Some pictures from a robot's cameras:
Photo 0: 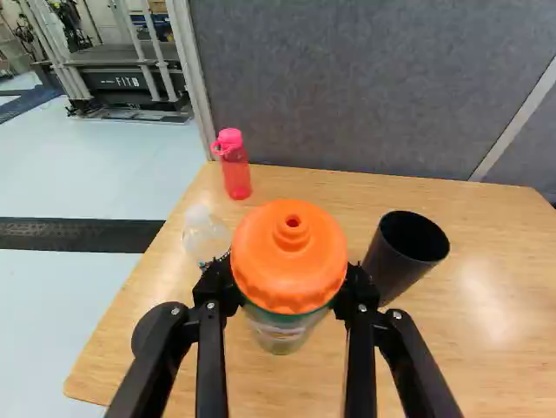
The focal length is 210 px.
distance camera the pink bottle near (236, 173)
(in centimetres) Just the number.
49.5
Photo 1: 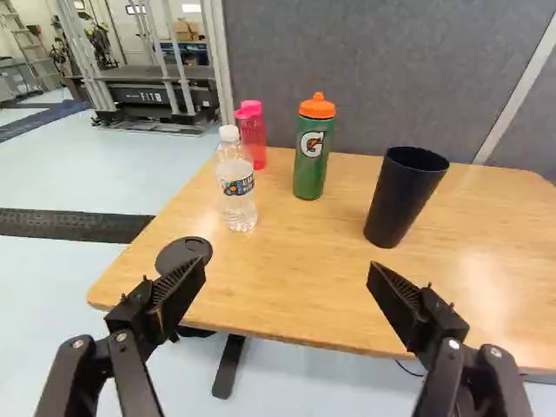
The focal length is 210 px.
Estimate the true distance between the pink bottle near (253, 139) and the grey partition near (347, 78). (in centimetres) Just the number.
33.0
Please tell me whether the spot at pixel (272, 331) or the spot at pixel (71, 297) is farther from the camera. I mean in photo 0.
spot at pixel (71, 297)
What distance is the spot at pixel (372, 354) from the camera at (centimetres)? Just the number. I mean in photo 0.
9.8
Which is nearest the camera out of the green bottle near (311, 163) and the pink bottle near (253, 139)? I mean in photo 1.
green bottle
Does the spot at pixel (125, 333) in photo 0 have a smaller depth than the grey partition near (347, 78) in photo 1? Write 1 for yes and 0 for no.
1
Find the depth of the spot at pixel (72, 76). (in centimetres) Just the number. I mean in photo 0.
210.7
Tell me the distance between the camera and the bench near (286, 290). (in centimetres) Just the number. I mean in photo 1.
31.8
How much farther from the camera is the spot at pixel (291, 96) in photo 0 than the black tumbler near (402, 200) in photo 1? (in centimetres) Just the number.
22.8
